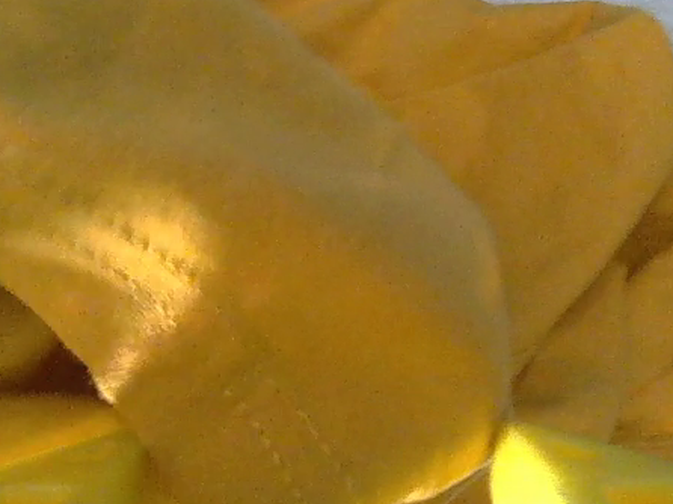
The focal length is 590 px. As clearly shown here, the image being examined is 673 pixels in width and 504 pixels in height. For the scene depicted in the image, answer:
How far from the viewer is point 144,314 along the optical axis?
83 mm

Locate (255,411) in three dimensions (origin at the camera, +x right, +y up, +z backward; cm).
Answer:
(-1.2, -2.3, -8.6)

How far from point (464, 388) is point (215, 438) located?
0.131 feet

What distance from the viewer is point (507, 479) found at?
89 millimetres

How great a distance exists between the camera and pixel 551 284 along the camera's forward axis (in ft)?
0.675

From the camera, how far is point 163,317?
8.4 cm

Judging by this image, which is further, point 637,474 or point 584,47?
point 584,47

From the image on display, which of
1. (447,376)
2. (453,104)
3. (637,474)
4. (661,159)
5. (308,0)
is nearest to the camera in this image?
(637,474)

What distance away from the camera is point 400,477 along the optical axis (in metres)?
0.091

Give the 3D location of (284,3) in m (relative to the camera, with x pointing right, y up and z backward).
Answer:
(-0.025, 0.117, -0.274)

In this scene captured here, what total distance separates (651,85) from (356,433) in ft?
0.570

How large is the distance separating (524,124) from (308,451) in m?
0.174

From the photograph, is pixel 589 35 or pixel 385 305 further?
pixel 589 35

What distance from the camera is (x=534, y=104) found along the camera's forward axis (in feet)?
0.726

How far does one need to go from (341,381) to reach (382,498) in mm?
19

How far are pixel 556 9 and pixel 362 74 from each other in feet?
0.274

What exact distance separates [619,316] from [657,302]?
1.5 cm

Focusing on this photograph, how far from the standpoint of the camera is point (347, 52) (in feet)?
0.873

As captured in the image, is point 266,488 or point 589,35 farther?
point 589,35

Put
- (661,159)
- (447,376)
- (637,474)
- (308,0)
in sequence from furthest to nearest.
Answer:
(308,0) > (661,159) > (447,376) > (637,474)

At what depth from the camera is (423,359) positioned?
0.308ft

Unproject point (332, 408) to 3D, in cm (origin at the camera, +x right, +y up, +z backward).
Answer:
(-0.1, -2.3, -9.0)

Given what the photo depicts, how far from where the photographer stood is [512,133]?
0.226 meters
